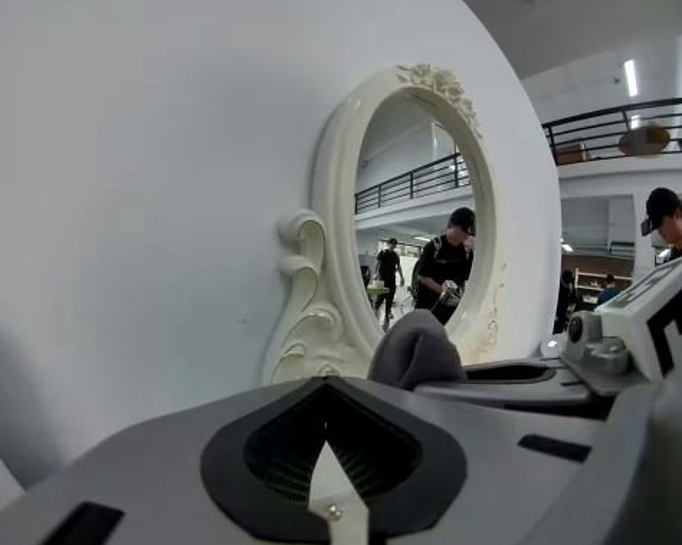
Operator: How much distance separates the camera from the cloth @ (415, 350)?
Robot: around 134 mm
Operator: quick q: point (475, 383) farther from cam than point (371, 81)? Reply YES or NO.
Robot: NO
Operator: How far would I have to move to get from the cloth @ (415, 350) to point (387, 122) in a straight line?
Robot: around 404 mm
Operator: Range to point (498, 125)?
Robot: around 534 mm
Operator: Report the depth value at point (499, 258).
Robot: around 537 mm
